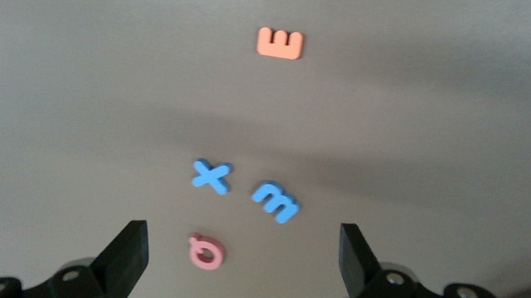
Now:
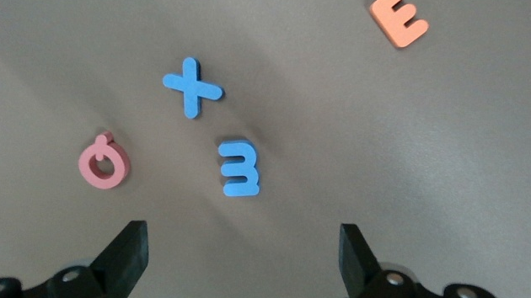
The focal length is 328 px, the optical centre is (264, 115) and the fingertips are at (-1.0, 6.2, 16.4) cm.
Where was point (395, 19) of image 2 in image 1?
[278, 46]
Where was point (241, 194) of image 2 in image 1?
[289, 216]
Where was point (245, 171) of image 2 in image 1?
[279, 201]
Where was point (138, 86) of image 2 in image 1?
[186, 196]
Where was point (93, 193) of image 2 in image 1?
[212, 273]
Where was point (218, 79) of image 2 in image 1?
[221, 159]
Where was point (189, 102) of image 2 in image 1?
[215, 185]
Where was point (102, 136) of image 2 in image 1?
[192, 238]
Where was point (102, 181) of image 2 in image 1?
[212, 264]
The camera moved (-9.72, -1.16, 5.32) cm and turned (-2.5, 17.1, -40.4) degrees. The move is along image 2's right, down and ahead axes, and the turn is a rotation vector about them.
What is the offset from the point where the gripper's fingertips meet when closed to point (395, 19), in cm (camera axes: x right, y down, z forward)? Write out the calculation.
Same point in image 1: (278, 46)
Lens distortion: small
Corrected for the turn = (278, 46) rotated by (2.5, -17.1, 40.4) degrees = (234, 24)
Disparity in x = 234 − 395 = -161 px
Pixels from centre = 234 − 264 = -30 px
Depth = (focal length × move right − pixels from centre × move ahead) ÷ disparity = (328 × (-9.72) − (-30) × 5.32) ÷ (-161) = (-3188.16 − (-159.6)) ÷ (-161) = -3028.56 ÷ (-161) = 18.8 cm
Right of the camera = (x − centre x) × depth ÷ focal length = (395 − 264) × 18.8 ÷ 328 = 7.5 cm
Down from the camera = (y − centre y) × depth ÷ focal length = (19 − 115) × 18.8 ÷ 328 = -5.5 cm
From the fingertips = (right, down, depth) − fingertips = (7.5, -5.5, 18.8) − (-1.0, 6.2, 16.4) = (8.5, -11.7, 2.4) cm
Between the fingers? no
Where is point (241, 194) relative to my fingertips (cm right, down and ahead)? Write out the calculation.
Same point in image 1: (289, 216)
Lens distortion: small
Corrected for the turn = (289, 216) rotated by (2.5, -17.1, 40.4) degrees = (128, 164)
Disparity in x = 128 − 241 = -113 px
Pixels from centre = 128 − 264 = -136 px
Depth = (focal length × move right − pixels from centre × move ahead) ÷ disparity = (328 × (-9.72) − (-136) × 5.32) ÷ (-113) = (-3188.16 − (-723.52)) ÷ (-113) = -2464.64 ÷ (-113) = 21.8 cm
Right of the camera = (x − centre x) × depth ÷ focal length = (241 − 264) × 21.8 ÷ 328 = -1.5 cm
Down from the camera = (y − centre y) × depth ÷ focal length = (194 − 115) × 21.8 ÷ 328 = 5.3 cm
From the fingertips = (right, down, depth) − fingertips = (-1.5, 5.3, 21.8) − (-1.0, 6.2, 16.4) = (-0.5, -0.9, 5.4) cm
Between the fingers? no
